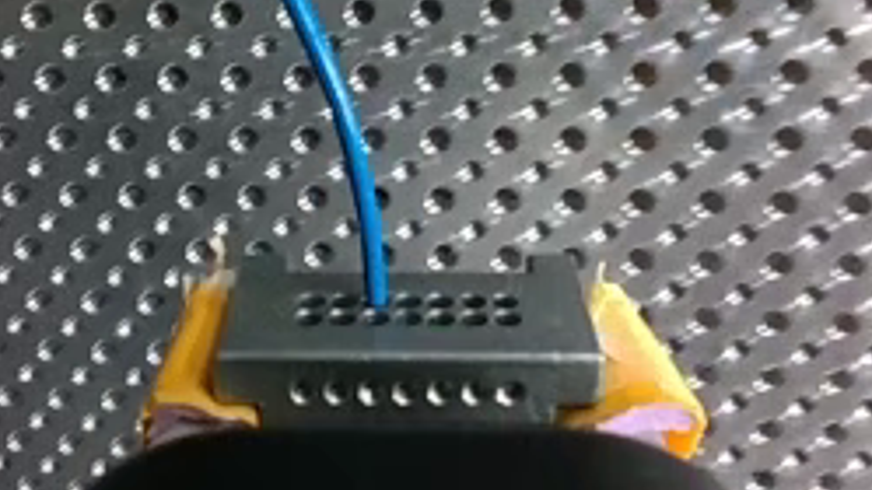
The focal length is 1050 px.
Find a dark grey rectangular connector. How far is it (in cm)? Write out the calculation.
Pixel: (478, 348)
Edges: (222, 341), (597, 341)
Apparent span = 597 - 222 = 375 px
Actual span ~ 4.1 cm
Depth = focal length * actual span / apparent span = 1050 * 4.1 / 375 = 11.5 cm
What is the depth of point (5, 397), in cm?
38.4
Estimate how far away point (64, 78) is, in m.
0.330
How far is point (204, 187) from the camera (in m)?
0.335
